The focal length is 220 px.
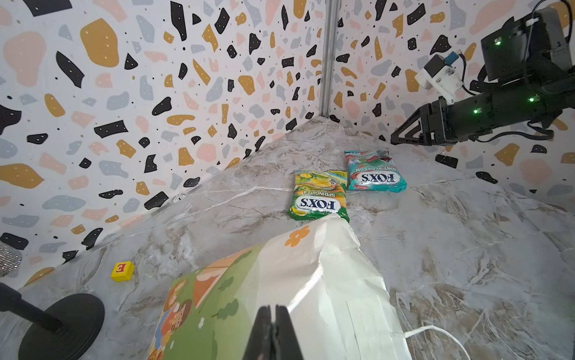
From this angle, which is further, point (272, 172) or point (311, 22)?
point (311, 22)

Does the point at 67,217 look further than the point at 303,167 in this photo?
No

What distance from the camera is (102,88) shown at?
0.40m

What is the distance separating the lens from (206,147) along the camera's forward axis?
23.90 inches

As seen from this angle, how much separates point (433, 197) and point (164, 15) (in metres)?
0.68

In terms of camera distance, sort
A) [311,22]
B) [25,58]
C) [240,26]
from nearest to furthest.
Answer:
[25,58] < [240,26] < [311,22]

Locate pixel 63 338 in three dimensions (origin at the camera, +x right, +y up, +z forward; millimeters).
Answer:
(-356, -234, 321)

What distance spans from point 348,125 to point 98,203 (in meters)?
0.80

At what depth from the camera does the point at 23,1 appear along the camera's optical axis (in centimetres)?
30.5

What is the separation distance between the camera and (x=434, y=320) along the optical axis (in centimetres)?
35.8

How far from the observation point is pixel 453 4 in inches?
22.05

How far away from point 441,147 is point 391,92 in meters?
0.21

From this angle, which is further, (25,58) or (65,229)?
(65,229)

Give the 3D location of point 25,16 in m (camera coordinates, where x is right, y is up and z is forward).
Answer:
(-0.370, 0.215, 0.310)

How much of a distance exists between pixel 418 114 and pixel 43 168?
0.68 m

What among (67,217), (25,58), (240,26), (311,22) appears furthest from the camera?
(311,22)

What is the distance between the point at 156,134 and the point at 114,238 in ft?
0.80

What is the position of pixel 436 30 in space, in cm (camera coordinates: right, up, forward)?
(36.6, 34.4, 59.8)

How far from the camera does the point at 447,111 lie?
0.40 meters

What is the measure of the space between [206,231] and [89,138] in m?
0.28

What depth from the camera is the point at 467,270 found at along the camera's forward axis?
0.42m

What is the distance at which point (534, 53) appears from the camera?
31.3cm

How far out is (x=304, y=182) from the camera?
0.56 meters
